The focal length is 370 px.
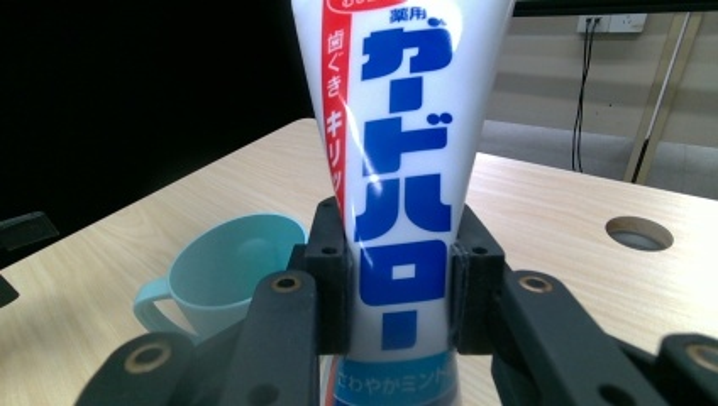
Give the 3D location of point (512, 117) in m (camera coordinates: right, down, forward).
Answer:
(0.589, -0.326, 1.405)

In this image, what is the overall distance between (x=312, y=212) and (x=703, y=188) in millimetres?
1309

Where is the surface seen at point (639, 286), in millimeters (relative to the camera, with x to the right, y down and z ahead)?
(217, 65, 282)

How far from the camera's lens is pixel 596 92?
1.191m

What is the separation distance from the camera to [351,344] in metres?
0.082

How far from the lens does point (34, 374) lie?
0.976 ft

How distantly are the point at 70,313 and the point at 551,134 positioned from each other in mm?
1437

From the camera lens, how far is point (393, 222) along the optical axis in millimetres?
81

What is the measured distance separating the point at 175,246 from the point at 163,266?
1.25 inches

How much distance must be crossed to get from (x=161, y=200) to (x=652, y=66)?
133.0cm

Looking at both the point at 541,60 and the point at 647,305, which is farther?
the point at 541,60

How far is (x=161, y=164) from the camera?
0.865 meters

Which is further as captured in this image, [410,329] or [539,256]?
[539,256]

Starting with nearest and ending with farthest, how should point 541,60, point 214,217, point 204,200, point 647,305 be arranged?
point 647,305
point 214,217
point 204,200
point 541,60

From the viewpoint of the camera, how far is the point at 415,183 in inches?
3.13

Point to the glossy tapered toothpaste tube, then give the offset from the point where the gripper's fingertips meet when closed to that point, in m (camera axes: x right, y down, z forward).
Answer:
(398, 170), offset (0.000, -0.014, -0.033)

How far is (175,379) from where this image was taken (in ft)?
0.174

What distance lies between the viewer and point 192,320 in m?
0.207
